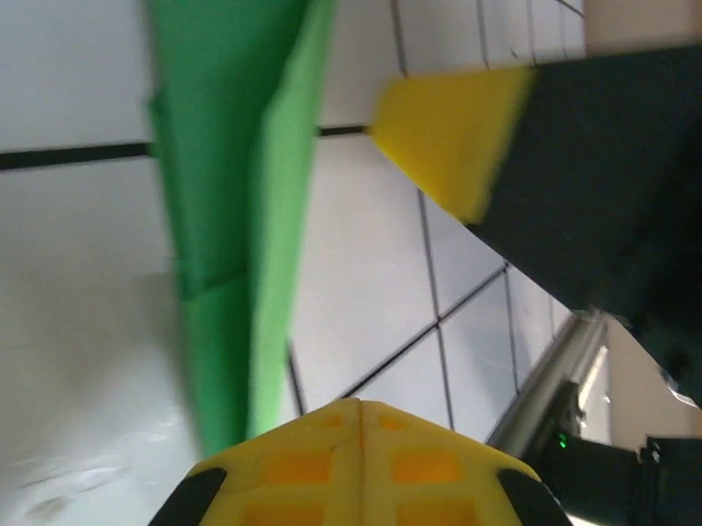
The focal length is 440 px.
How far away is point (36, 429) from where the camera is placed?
9.2 centimetres

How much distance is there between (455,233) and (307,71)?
0.128 metres

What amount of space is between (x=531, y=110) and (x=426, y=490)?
0.071 metres

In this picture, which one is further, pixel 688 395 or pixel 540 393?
pixel 540 393

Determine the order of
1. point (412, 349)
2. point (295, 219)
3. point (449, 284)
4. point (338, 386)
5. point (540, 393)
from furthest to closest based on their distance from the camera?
point (540, 393) → point (449, 284) → point (412, 349) → point (338, 386) → point (295, 219)

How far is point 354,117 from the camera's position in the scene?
17.3cm

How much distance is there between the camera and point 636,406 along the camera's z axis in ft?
2.010

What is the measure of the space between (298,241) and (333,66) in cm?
7.0

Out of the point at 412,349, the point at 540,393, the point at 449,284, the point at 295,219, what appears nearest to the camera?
the point at 295,219

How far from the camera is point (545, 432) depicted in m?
0.370

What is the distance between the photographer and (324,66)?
0.519 feet

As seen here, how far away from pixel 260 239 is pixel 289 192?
0.019m

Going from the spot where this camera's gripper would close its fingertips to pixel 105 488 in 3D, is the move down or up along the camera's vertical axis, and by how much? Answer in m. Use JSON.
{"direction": "down", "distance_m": 0.019}

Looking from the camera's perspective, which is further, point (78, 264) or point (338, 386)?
point (338, 386)

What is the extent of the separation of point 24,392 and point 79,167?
0.050 meters

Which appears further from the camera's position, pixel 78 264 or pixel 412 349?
pixel 412 349

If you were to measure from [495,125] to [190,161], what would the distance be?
0.259 ft

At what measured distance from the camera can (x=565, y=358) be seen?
43.5 cm

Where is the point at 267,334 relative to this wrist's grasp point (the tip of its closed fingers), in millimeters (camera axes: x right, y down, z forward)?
(-27, -13, 41)

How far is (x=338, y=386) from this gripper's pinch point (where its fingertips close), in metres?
0.075

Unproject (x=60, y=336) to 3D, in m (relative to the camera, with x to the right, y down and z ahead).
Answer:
(-0.064, 0.016, 0.096)

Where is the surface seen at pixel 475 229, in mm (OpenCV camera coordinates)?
(28, -8, 95)

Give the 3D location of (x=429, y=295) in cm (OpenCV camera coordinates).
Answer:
(4.1, 1.5, 22.1)

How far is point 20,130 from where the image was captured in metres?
0.089

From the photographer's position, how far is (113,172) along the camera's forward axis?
104 millimetres

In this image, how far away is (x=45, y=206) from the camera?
9.3cm

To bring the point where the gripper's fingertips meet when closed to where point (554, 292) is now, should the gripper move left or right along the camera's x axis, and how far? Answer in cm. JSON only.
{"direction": "right", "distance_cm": 4.4}
